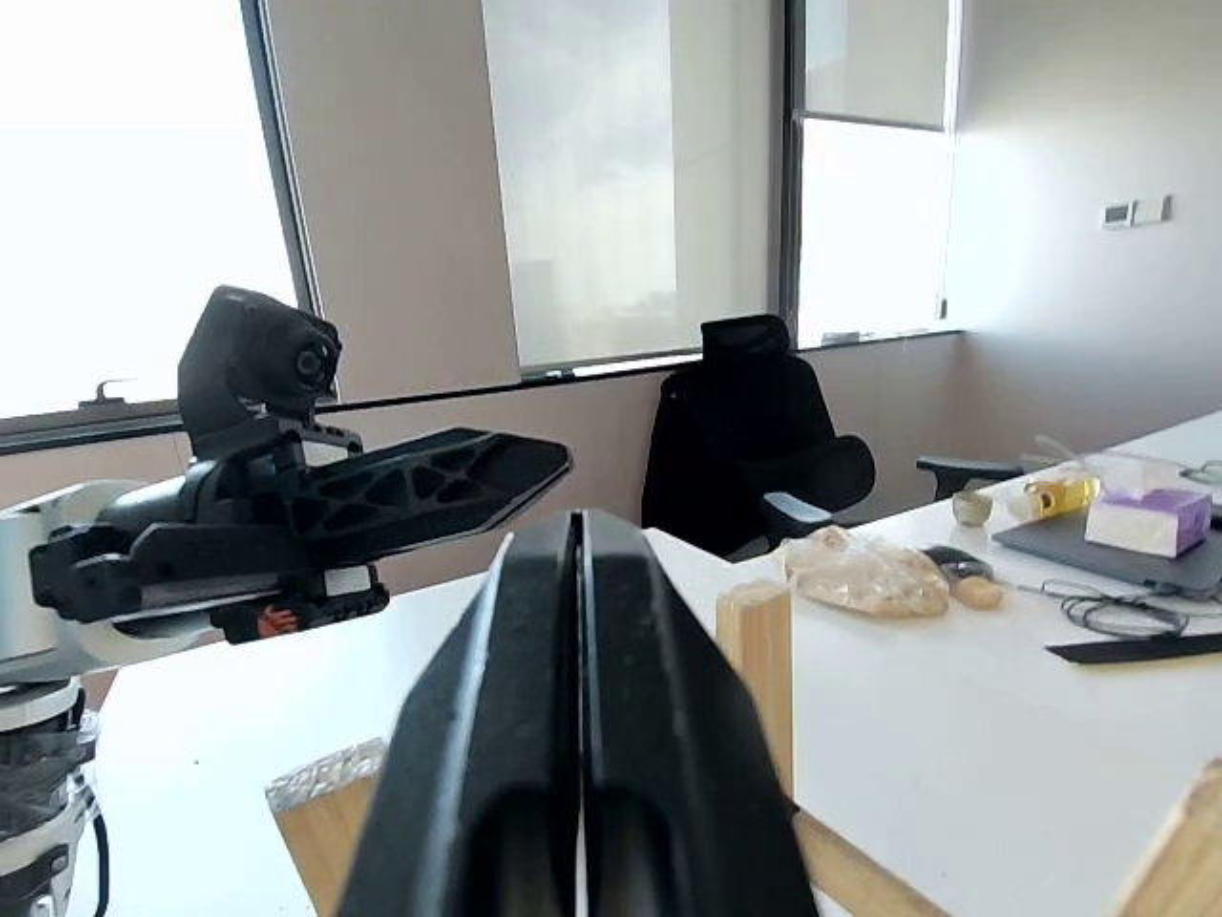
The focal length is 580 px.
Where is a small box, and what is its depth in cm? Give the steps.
Pixel: (1159, 524)
Edges: (1145, 553), (1151, 492)
Size in pixels = √((1151 - 1145)² + (553 - 492)²) = 61 px
Real size ≈ 7.9 cm
Distance from the camera = focal length × real size / size in pixels = 580 × 7.9 / 61 = 75.1 cm
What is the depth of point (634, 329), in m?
1.772
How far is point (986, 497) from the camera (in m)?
0.896
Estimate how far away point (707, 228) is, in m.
1.816
